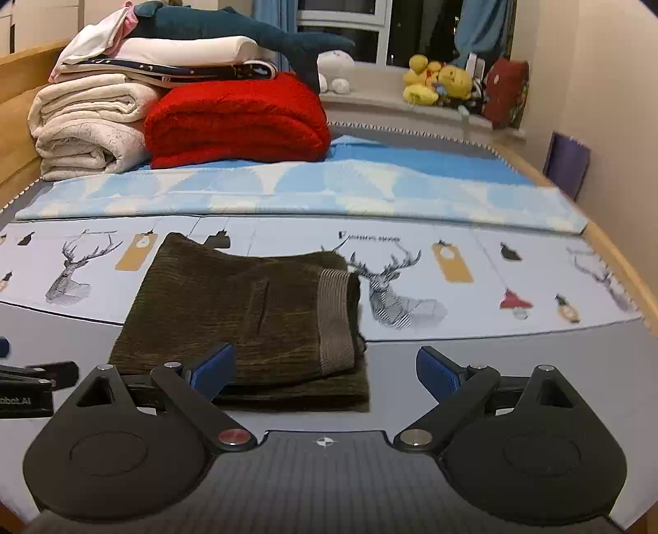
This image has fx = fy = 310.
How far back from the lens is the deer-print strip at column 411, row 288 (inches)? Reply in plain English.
The deer-print strip at column 411, row 288 is at a depth of 19.6 inches.
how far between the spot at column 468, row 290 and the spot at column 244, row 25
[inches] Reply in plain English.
From the spot at column 468, row 290 to the spot at column 244, row 25 it is 41.1 inches.
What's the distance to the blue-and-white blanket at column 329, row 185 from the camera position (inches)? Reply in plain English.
The blue-and-white blanket at column 329, row 185 appears at a camera distance of 30.1 inches.
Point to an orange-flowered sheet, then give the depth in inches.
I don't see an orange-flowered sheet.
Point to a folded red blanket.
column 239, row 119
